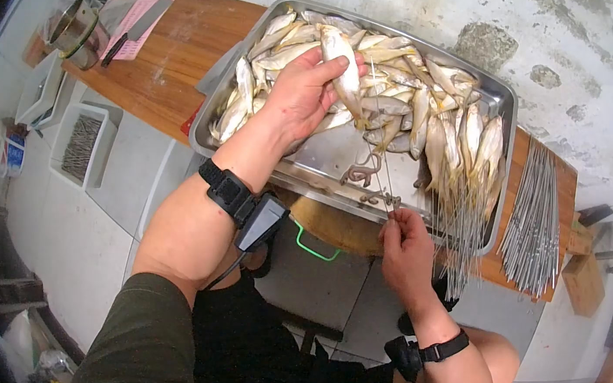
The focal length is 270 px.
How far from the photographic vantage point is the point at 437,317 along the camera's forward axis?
29.1cm

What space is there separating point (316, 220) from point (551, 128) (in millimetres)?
646

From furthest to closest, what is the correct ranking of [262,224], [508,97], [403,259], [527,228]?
[527,228] > [508,97] > [403,259] > [262,224]

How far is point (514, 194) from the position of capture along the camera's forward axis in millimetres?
515

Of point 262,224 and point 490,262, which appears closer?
point 262,224

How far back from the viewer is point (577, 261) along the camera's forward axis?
2.330 ft

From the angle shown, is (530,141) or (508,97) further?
(530,141)

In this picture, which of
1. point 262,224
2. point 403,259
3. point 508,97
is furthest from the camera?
point 508,97

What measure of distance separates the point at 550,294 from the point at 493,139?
0.507 meters

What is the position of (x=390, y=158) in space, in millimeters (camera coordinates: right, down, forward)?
(153, -61, 471)

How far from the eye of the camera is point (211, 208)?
275 mm

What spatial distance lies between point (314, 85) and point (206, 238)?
204mm

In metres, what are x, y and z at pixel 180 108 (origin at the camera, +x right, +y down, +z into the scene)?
(-0.321, -0.194, 0.582)

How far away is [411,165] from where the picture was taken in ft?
1.570

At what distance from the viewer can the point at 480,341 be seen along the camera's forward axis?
0.320 meters

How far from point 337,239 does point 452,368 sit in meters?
0.282

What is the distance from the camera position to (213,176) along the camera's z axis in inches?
11.06

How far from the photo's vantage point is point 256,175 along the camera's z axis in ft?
0.986

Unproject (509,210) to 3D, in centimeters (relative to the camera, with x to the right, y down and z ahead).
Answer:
(48.5, 4.8, 50.8)

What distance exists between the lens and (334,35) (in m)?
0.292

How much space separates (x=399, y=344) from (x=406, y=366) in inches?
1.47

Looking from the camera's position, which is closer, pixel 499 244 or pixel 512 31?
pixel 512 31

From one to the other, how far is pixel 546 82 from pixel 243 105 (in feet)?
2.110
